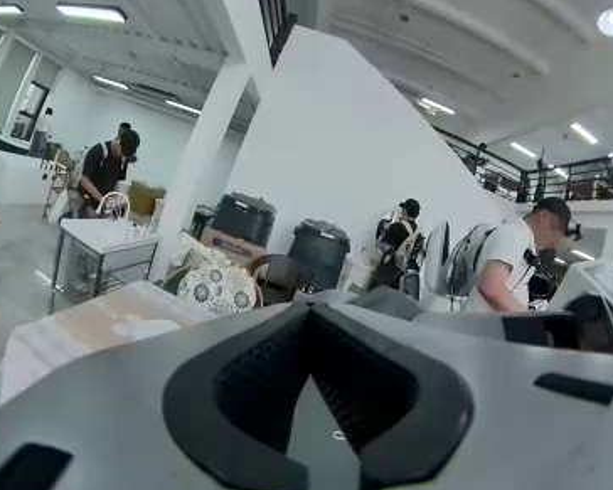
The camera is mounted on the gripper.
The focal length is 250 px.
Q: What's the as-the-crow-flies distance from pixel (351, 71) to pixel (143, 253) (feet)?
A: roughly 10.5 ft
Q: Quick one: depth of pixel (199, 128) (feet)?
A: It's 6.9 ft away.
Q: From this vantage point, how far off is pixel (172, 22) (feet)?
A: 6.0 ft or so.
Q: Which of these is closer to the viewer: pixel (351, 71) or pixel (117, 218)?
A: Pixel (117, 218), I think.
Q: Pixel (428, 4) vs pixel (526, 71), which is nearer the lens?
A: Pixel (428, 4) is nearer.
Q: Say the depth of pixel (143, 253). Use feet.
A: It's roughly 6.1 ft from the lens.
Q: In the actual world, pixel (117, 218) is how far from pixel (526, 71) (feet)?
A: I get 25.9 ft.
